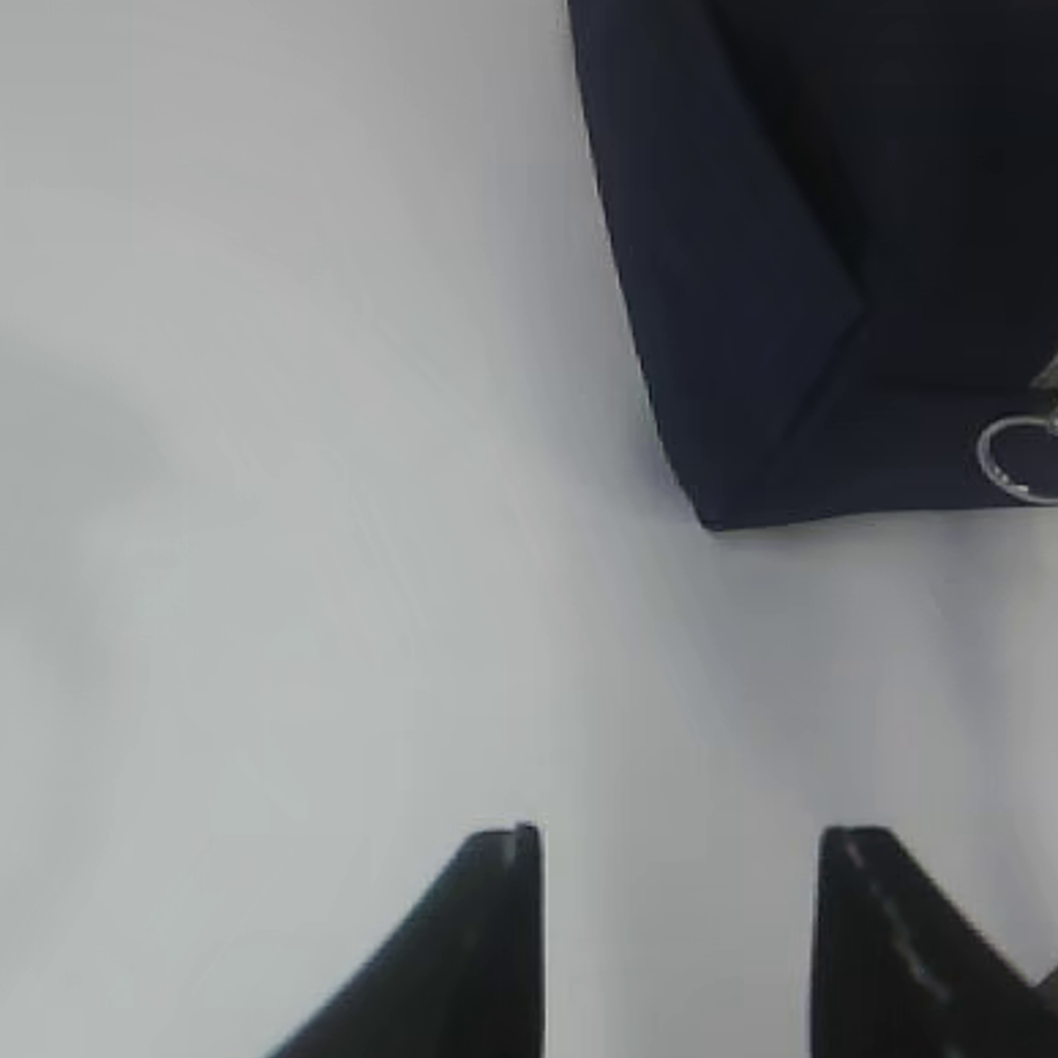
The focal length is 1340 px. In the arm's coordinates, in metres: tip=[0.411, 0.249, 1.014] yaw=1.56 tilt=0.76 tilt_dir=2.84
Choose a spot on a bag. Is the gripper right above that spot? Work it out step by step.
Bag: pixel (931, 208)
Spot straight below the gripper: (422, 1020)
Error right in the picture ~ 0.076 m
Error up in the picture ~ 0.150 m
Picture right, in the arm's axes = (cos(yaw), sin(yaw)) = (cos(1.56), sin(1.56)) = (0.011, 1.000)
Picture up, in the arm's axes = (-sin(yaw), cos(yaw)) = (-1.000, 0.011)
Move = error right * picture right + error up * picture up = 0.076 * (0.011, 1.000) + 0.150 * (-1.000, 0.011) = (-0.149, 0.078) m
Target = tip + move = (0.411, 0.249) + (-0.149, 0.078) = (0.262, 0.327) m
Distance to move = sqrt((-0.149)**2 + 0.078**2) = 0.168 m
Lined up (within 0.02 m)? 0.168 >= 0.02, so no
